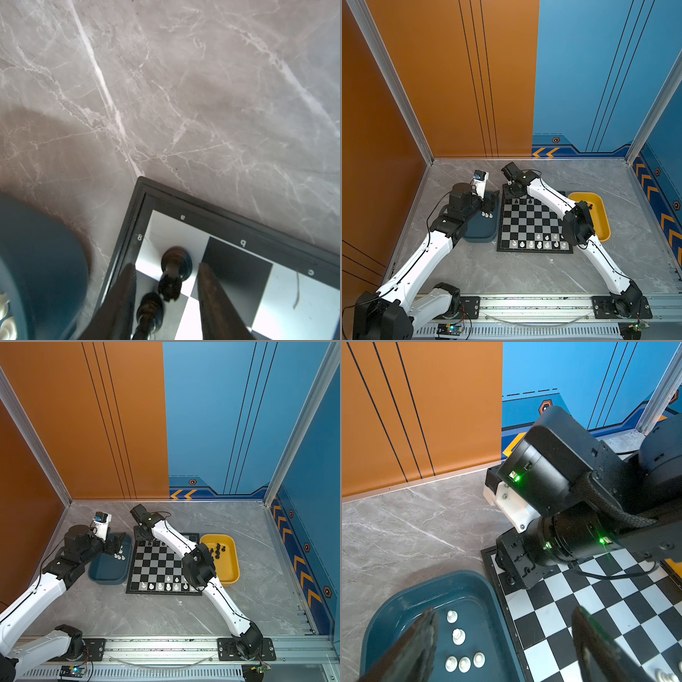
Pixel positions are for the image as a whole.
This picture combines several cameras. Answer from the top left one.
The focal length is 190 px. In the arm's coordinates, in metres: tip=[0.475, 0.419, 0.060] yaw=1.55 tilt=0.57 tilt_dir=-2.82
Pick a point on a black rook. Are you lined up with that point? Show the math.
Black rook: pixel (175, 258)
Where the gripper would land: (164, 273)
Offset right in the image ≈ 0.004 m
Offset up in the image ≈ 0.003 m
Image right, in the arm's axes = (cos(yaw), sin(yaw)) = (cos(1.55), sin(1.55)) = (0.021, 1.000)
Image up, in the arm's axes = (-sin(yaw), cos(yaw)) = (-1.000, 0.021)
Move = offset right * image right + offset up * image up = 0.004 * (0.021, 1.000) + 0.003 * (-1.000, 0.021) = (-0.003, 0.004) m
Goal = tip + move = (0.475, 0.419) + (-0.003, 0.004) = (0.472, 0.423) m
Length of the move = sqrt((-0.003)^2 + 0.004^2) = 0.005 m
Lined up (within 0.02 m)? 0.005 < 0.02, so yes
